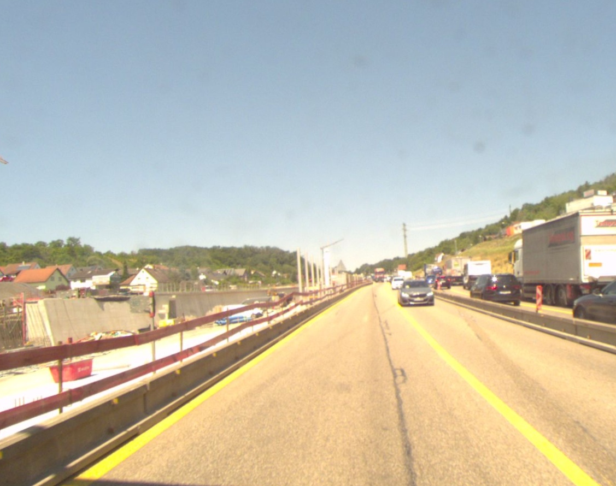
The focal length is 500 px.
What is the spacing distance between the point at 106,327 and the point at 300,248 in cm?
2259

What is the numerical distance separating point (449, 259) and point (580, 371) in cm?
6328

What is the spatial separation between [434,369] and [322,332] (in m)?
7.42

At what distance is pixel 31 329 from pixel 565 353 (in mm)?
45326

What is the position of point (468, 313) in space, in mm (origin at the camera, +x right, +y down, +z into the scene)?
(6973, 3014, 20359)

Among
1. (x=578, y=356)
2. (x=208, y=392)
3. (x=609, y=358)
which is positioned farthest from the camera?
(x=578, y=356)

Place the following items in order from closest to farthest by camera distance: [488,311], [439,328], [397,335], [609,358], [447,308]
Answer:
[609,358] < [397,335] < [439,328] < [488,311] < [447,308]

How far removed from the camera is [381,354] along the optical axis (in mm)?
10792

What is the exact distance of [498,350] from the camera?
33.6 ft

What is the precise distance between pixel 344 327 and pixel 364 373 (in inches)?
332

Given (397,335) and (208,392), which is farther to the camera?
(397,335)

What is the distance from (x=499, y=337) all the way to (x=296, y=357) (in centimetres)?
549

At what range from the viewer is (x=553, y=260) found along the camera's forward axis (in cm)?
2101

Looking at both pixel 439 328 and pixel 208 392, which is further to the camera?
pixel 439 328

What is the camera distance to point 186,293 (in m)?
76.2

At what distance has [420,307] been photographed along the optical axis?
83.3 ft

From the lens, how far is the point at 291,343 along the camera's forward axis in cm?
1357

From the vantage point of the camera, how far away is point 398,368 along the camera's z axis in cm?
900

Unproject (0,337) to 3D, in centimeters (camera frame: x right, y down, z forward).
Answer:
(-2470, 792, 4409)

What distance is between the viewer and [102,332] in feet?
158

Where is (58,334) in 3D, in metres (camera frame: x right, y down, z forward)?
(-20.71, 7.99, 45.09)

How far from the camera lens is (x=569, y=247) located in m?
19.3

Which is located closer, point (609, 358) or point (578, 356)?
point (609, 358)
